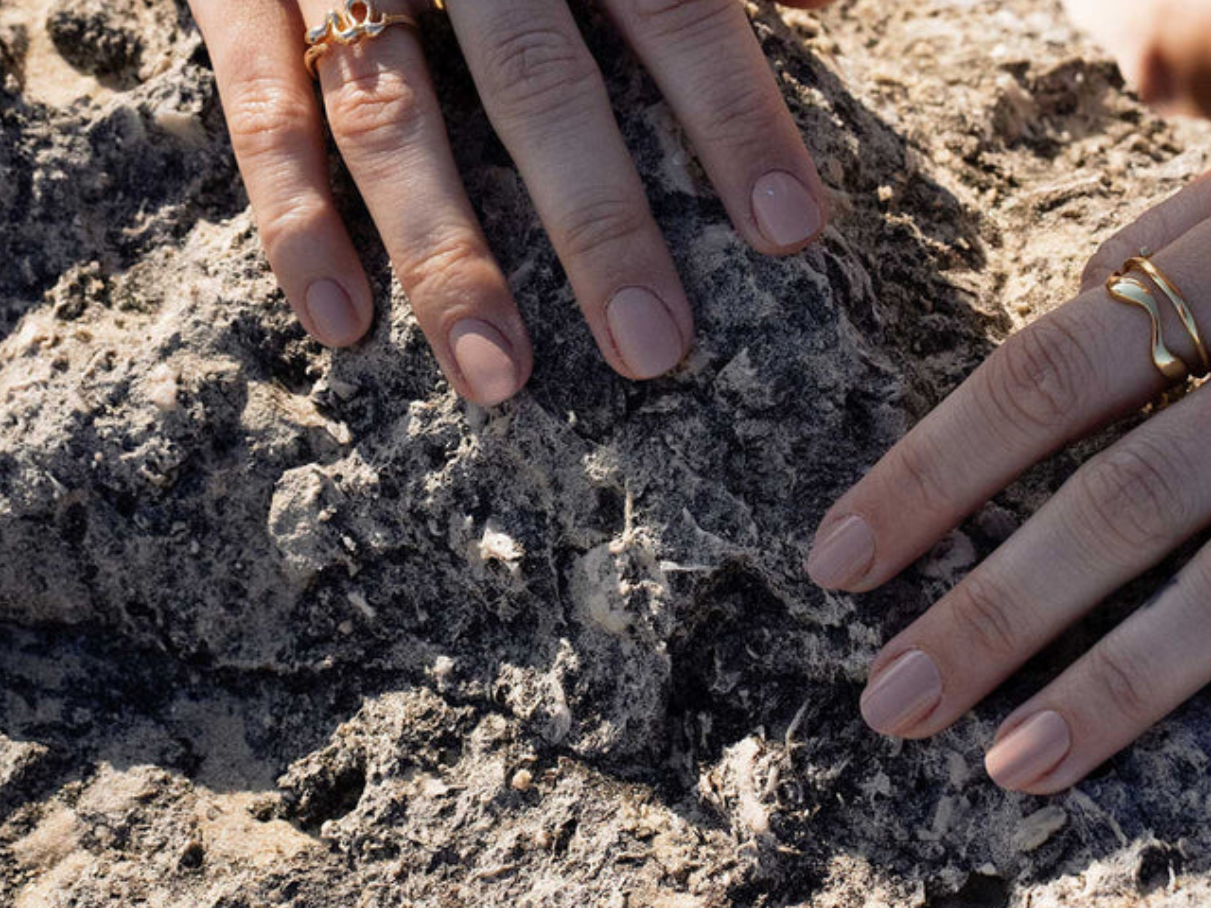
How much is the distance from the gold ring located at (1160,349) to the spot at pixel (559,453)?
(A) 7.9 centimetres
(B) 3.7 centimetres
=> A
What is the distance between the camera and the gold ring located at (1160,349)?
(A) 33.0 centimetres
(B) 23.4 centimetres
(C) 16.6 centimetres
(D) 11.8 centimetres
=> A
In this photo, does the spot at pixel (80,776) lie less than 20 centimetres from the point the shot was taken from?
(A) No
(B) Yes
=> A
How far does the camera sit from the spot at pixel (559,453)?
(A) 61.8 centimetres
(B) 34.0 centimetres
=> B
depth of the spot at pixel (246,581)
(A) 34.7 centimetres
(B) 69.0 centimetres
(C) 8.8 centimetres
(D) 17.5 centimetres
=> A
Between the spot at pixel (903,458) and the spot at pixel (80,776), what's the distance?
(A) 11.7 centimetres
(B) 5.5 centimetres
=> A
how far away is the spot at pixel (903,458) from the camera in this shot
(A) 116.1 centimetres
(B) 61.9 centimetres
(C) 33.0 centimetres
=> C
